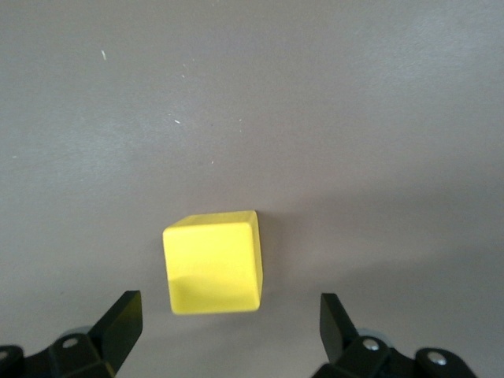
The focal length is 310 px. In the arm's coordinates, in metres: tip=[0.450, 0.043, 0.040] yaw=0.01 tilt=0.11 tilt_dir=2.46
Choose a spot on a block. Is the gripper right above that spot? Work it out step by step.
Block: pixel (213, 262)
Spot straight below the gripper: (234, 299)
Error right in the image ~ -0.012 m
Error up in the image ~ 0.021 m
Image right, in the arm's axes = (cos(yaw), sin(yaw)) = (cos(0.01), sin(0.01)) = (1.000, 0.010)
Image up, in the arm's axes = (-sin(yaw), cos(yaw)) = (-0.010, 1.000)
Move = error right * image right + error up * image up = -0.012 * (1.000, 0.010) + 0.021 * (-0.010, 1.000) = (-0.012, 0.021) m
Target = tip + move = (0.450, 0.043) + (-0.012, 0.021) = (0.438, 0.064) m
Length of the move = sqrt((-0.012)**2 + 0.021**2) = 0.024 m
Lined up (within 0.02 m)? 0.024 >= 0.02, so no
